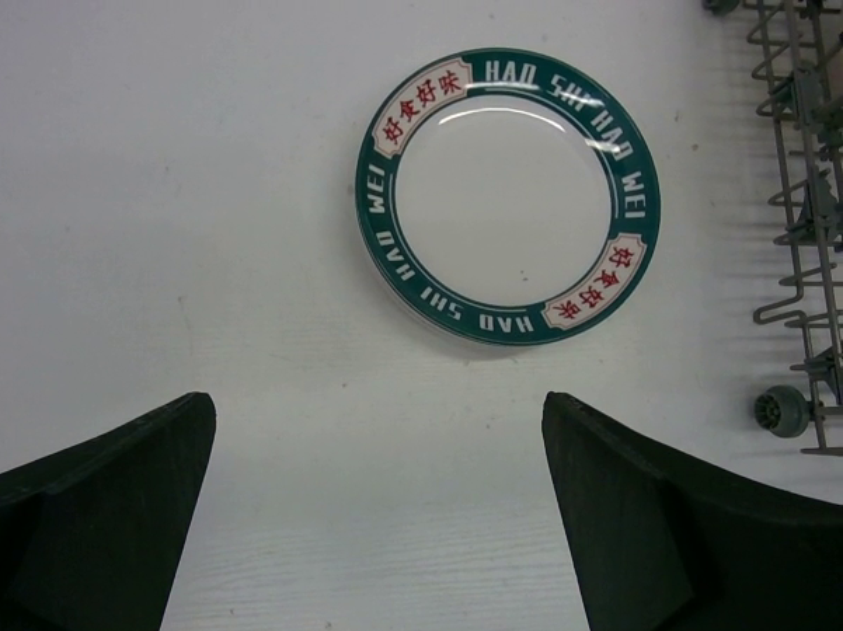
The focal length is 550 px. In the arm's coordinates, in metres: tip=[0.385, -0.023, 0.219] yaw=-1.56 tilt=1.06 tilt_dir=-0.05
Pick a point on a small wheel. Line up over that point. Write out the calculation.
Small wheel: at (781, 407)
Spot straight below the gripper: (355, 426)
Error right in the picture ~ 0.281 m
Error up in the picture ~ 0.010 m
Picture right, in the arm's axes = (cos(yaw), sin(yaw)) = (cos(-1.56), sin(-1.56)) = (0.011, -1.000)
Picture up, in the arm's axes = (-sin(yaw), cos(yaw)) = (1.000, 0.011)
Move = error right * picture right + error up * picture up = 0.281 * (0.011, -1.000) + 0.010 * (1.000, 0.011) = (0.013, -0.281) m
New position = tip + move = (0.385, -0.023) + (0.013, -0.281) = (0.398, -0.304) m
Distance to move = sqrt(0.013**2 + (-0.281)**2) = 0.281 m
Already lined up (within 0.02 m)? 0.281 >= 0.02, so no
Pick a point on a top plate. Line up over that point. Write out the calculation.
Top plate: at (508, 188)
Spot straight below the gripper: (355, 426)
Error right in the picture ~ 0.104 m
Error up in the picture ~ 0.162 m
Picture right, in the arm's axes = (cos(yaw), sin(yaw)) = (cos(-1.56), sin(-1.56)) = (0.011, -1.000)
Picture up, in the arm's axes = (-sin(yaw), cos(yaw)) = (1.000, 0.011)
Move = error right * picture right + error up * picture up = 0.104 * (0.011, -1.000) + 0.162 * (1.000, 0.011) = (0.163, -0.102) m
New position = tip + move = (0.385, -0.023) + (0.163, -0.102) = (0.548, -0.125) m
Distance to move = sqrt(0.163**2 + (-0.102)**2) = 0.192 m
Already lined up (within 0.02 m)? 0.192 >= 0.02, so no
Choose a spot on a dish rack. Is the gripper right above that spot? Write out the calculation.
Dish rack: at (801, 105)
Spot straight below the gripper: (355, 426)
Error right in the picture ~ 0.279 m
Error up in the picture ~ 0.199 m
Picture right, in the arm's axes = (cos(yaw), sin(yaw)) = (cos(-1.56), sin(-1.56)) = (0.011, -1.000)
Picture up, in the arm's axes = (-sin(yaw), cos(yaw)) = (1.000, 0.011)
Move = error right * picture right + error up * picture up = 0.279 * (0.011, -1.000) + 0.199 * (1.000, 0.011) = (0.202, -0.277) m
New position = tip + move = (0.385, -0.023) + (0.202, -0.277) = (0.587, -0.300) m
Distance to move = sqrt(0.202**2 + (-0.277)**2) = 0.343 m
Lined up (within 0.02 m)? 0.343 >= 0.02, so no
